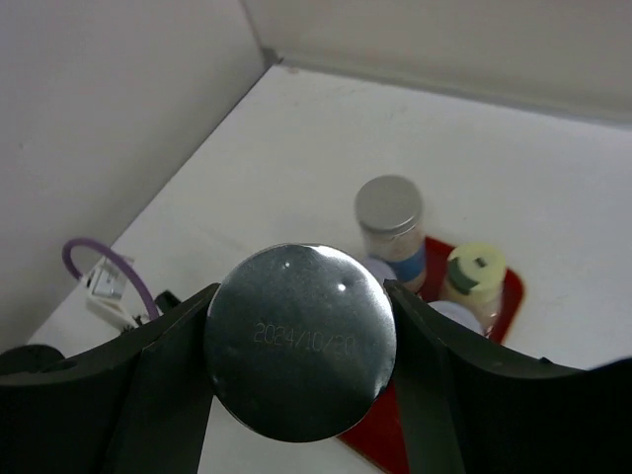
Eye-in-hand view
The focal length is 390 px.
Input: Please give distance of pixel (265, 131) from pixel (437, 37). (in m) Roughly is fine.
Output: roughly 0.31 m
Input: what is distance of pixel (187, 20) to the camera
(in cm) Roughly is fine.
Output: roughly 66 cm
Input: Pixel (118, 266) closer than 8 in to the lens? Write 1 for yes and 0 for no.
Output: 0
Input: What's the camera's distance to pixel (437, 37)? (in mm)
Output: roughly 536 mm
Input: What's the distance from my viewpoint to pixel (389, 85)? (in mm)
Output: roughly 662 mm
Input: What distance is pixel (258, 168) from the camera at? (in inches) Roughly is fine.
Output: roughly 25 in
